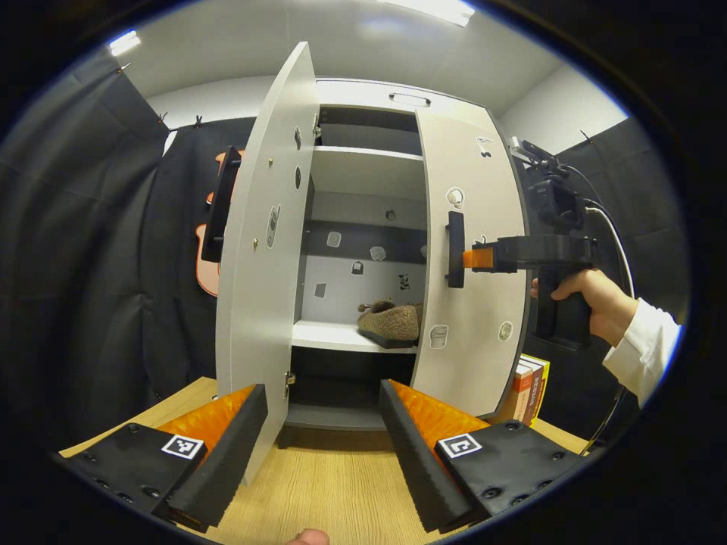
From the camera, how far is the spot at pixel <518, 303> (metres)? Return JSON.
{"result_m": 0.469}
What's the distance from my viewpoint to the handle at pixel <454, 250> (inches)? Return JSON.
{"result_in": 16.6}
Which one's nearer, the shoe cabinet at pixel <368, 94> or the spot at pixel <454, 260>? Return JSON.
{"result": "spot at pixel <454, 260>"}
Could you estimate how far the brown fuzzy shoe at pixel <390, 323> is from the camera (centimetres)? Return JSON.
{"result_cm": 44.5}
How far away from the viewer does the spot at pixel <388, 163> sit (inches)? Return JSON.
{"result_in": 21.2}
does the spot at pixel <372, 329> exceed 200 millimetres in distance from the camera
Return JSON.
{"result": true}
